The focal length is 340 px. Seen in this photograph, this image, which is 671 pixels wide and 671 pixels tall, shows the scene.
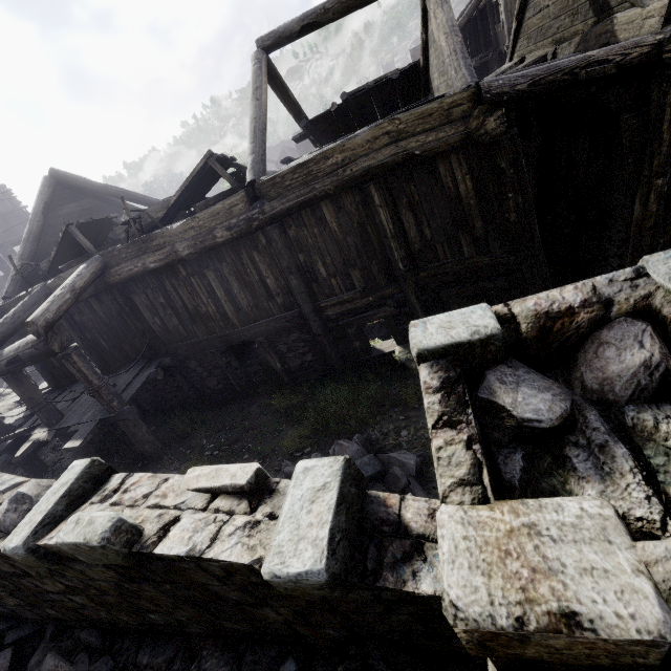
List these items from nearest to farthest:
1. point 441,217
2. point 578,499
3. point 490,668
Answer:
point 578,499, point 490,668, point 441,217

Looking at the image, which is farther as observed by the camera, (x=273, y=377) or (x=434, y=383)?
(x=273, y=377)

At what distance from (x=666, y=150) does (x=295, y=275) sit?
270 inches

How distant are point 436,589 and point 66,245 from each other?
39.0 ft

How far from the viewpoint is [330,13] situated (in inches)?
344

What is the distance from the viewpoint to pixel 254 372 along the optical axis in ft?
37.1

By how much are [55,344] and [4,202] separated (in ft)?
103

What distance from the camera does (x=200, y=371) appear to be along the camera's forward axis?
9.90 metres

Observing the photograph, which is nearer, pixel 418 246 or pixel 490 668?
pixel 490 668

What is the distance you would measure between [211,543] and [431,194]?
6.53 m

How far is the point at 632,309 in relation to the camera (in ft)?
5.24

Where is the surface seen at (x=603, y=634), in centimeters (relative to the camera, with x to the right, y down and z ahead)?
(82, 92, 103)

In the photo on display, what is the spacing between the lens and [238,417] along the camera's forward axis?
891cm

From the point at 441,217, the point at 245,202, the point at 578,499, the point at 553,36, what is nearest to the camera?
the point at 578,499

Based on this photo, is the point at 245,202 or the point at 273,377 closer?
the point at 245,202

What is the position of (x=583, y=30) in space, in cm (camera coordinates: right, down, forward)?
(529, -649, 715)

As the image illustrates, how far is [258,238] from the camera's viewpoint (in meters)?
7.62

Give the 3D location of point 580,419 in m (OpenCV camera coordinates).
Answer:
(1.20, 0.41, 1.64)

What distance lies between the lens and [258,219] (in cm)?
729

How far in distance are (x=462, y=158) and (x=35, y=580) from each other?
330 inches

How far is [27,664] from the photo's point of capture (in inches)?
172

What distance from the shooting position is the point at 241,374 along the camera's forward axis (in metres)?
9.90

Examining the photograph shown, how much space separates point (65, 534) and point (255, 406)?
23.2 ft
